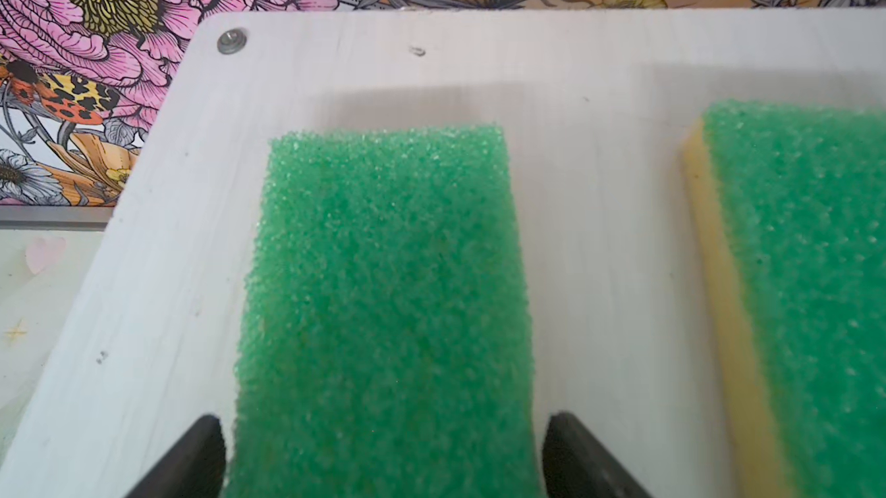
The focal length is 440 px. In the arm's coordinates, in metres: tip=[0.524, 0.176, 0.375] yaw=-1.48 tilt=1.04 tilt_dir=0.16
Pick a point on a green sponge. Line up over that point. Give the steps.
Green sponge: at (350, 374)
Going straight down, the gripper lands at: (387, 445)
Offset right in the image: about -0.006 m
Offset up in the image: about 0.011 m
Image right, in the arm's axes = (cos(yaw), sin(yaw)) = (cos(-1.48), sin(-1.48)) = (0.091, -0.996)
Image up, in the arm's axes = (-sin(yaw), cos(yaw)) = (0.996, 0.091)
Move = offset right * image right + offset up * image up = -0.006 * (0.091, -0.996) + 0.011 * (0.996, 0.091) = (0.010, 0.007) m
Goal = tip + move = (0.524, 0.176) + (0.010, 0.007) = (0.534, 0.183) m
Length of the move = sqrt(0.010^2 + 0.007^2) = 0.012 m
Already lined up (within 0.02 m)? 0.012 < 0.02, so yes
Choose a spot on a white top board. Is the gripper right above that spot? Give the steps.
White top board: at (596, 87)
Going straight down, the gripper lands at: (387, 445)
Offset right in the image: about 0.075 m
Offset up in the image: about 0.102 m
Image right, in the arm's axes = (cos(yaw), sin(yaw)) = (cos(-1.48), sin(-1.48)) = (0.091, -0.996)
Image up, in the arm's axes = (-sin(yaw), cos(yaw)) = (0.996, 0.091)
Move = offset right * image right + offset up * image up = 0.075 * (0.091, -0.996) + 0.102 * (0.996, 0.091) = (0.108, -0.065) m
Goal = tip + move = (0.524, 0.176) + (0.108, -0.065) = (0.632, 0.111) m
Length of the move = sqrt(0.108^2 + (-0.065)^2) = 0.126 m
Lined up (within 0.02 m)? 0.126 >= 0.02, so no
